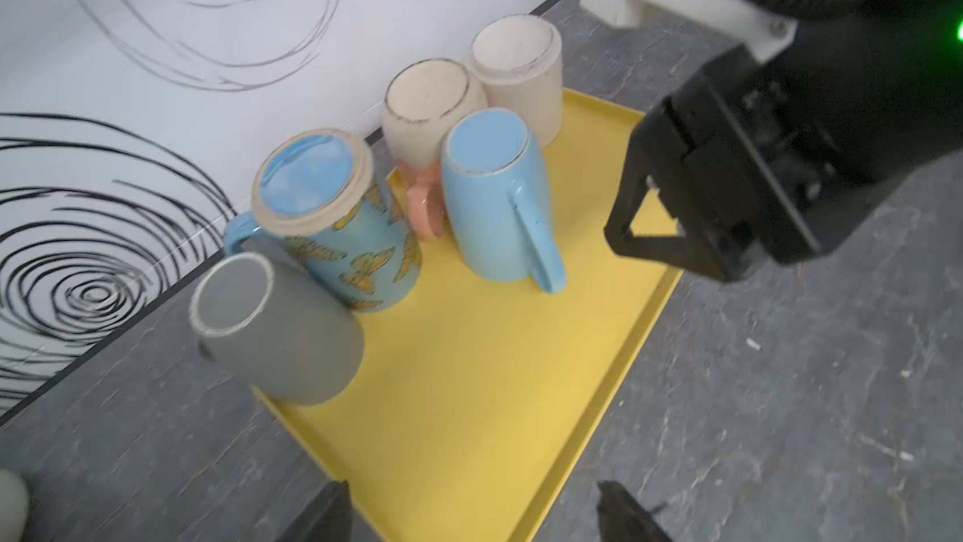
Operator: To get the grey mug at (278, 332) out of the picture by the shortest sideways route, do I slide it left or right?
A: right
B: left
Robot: B
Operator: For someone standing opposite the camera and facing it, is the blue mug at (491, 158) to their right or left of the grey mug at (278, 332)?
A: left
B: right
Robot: A
